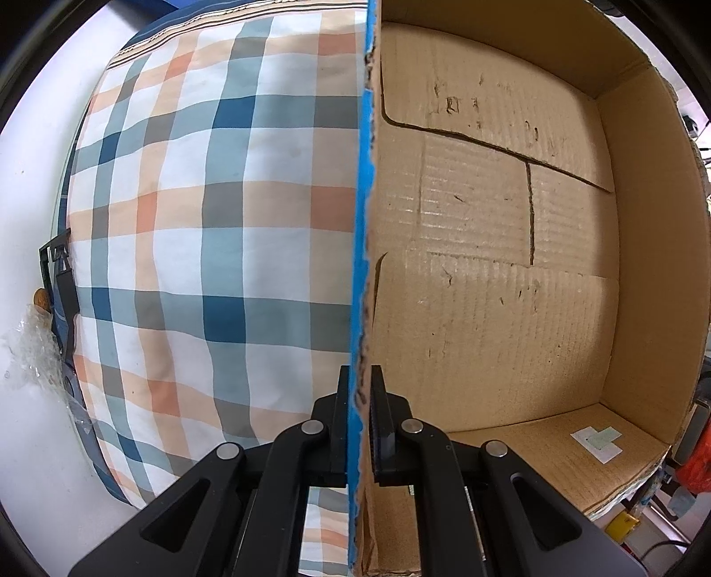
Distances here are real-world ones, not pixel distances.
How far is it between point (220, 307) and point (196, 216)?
65mm

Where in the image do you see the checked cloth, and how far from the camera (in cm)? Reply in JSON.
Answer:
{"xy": [213, 222], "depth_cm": 15.8}

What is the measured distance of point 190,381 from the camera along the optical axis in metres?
0.17

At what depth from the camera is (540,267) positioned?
16.4 centimetres

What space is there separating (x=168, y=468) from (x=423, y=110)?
0.38m

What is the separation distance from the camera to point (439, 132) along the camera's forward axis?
15.4cm

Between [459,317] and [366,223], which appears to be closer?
[366,223]

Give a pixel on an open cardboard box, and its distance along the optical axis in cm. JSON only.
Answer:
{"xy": [489, 266], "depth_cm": 16.2}

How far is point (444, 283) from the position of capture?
0.16 metres

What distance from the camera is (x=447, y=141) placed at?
154 mm

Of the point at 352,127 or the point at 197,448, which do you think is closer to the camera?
the point at 352,127

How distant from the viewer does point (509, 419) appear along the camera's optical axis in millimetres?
173

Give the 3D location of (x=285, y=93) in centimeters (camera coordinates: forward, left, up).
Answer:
(15.0, 5.1, 14.9)

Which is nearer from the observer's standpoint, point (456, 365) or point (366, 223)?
point (366, 223)

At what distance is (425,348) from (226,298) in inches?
5.19

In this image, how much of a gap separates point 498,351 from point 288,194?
0.17m

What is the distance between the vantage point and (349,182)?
15.8 centimetres

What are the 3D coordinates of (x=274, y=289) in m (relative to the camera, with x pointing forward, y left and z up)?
(0.165, 0.050, 0.008)

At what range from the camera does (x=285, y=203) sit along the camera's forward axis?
15.8 cm
